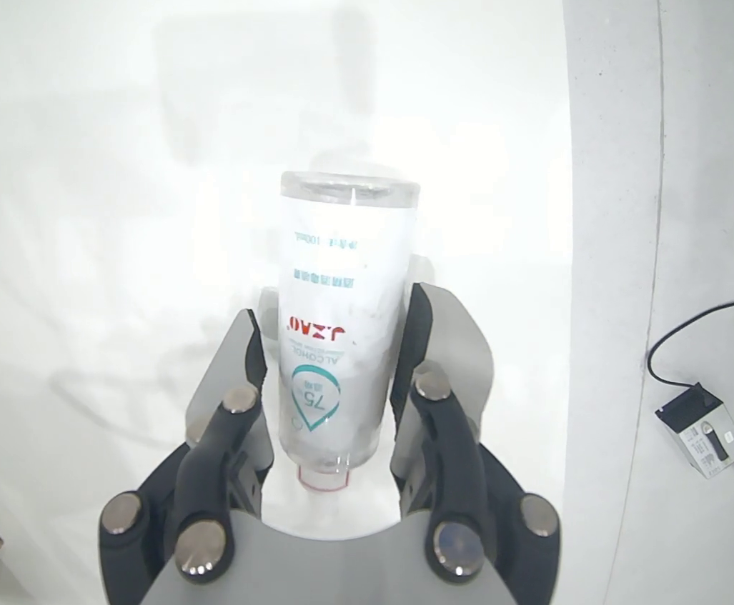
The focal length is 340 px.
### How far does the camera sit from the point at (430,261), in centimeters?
13.0 centimeters

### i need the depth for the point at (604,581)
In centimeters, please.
112.9 centimeters

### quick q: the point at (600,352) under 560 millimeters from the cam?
nope

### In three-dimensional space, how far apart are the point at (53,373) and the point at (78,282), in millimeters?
52 millimeters

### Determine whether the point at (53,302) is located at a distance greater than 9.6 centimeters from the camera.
yep

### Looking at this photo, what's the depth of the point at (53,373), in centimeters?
14.6 centimeters

